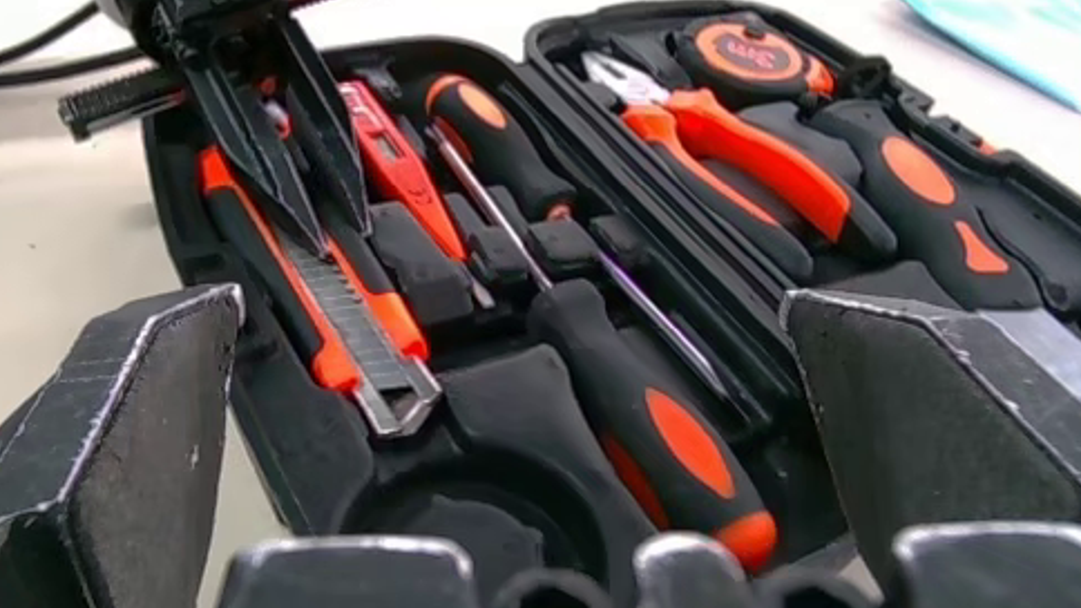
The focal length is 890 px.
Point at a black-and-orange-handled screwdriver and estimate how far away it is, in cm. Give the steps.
Pixel: (499, 148)
Endpoints: (476, 170), (522, 128)
Size in the image = √((522 − 476)² + (170 − 128)²) = 62 px
Physical size ≈ 2.2 cm
Depth = focal length × physical size / size in the image = 890 × 2.2 / 62 = 31.6 cm
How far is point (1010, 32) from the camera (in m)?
0.470
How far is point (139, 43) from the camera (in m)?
0.271
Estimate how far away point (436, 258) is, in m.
0.251
